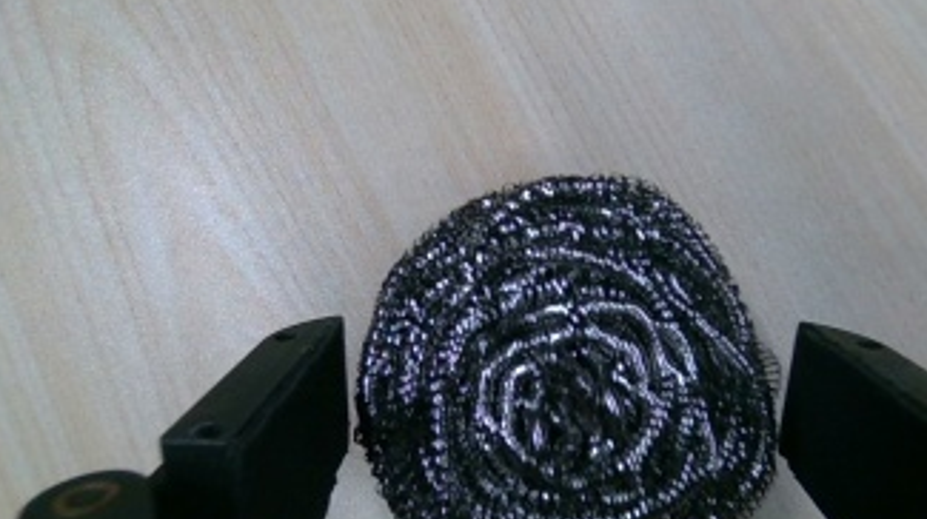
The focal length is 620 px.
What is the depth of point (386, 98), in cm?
12.1
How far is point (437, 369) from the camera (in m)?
0.081
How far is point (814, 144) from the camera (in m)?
0.118
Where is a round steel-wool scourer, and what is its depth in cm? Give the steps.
Location: (566, 392)
Opposite edges: (377, 475), (745, 311)
Size in pixels = √((745 − 377)² + (475 − 311)²) = 403 px
True size ≈ 5.4 cm
Distance = focal length × true size ÷ size in pixels = 620 × 5.4 ÷ 403 = 8.3 cm
